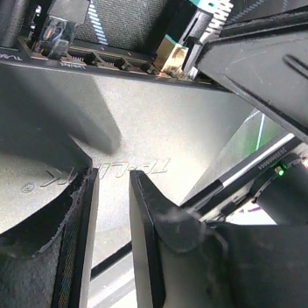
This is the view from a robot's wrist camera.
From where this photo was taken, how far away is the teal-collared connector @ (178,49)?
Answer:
About 132 millimetres.
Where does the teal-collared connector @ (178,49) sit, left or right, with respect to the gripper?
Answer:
Pretty sure it's right.
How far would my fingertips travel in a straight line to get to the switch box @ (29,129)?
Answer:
Distance is 52 millimetres.
